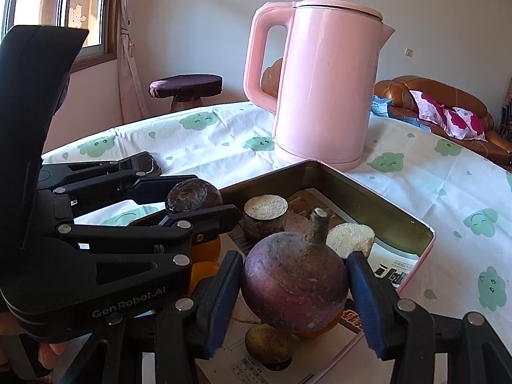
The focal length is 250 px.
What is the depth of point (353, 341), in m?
0.105
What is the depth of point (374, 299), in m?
0.080
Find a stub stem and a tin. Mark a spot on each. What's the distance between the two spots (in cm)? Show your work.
Stub stem: pixel (319, 226), depth ≈ 10.1 cm
Tin: pixel (391, 205), depth ≈ 20.7 cm
Gap in the image plane ≈ 7.6 cm
Depth gap = 20.7 - 10.1 = 10.6 cm
Distance = √(gap in the image plane² + depth gap²) = √(7.6² + 10.6²) = 13.0 cm
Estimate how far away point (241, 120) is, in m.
0.415
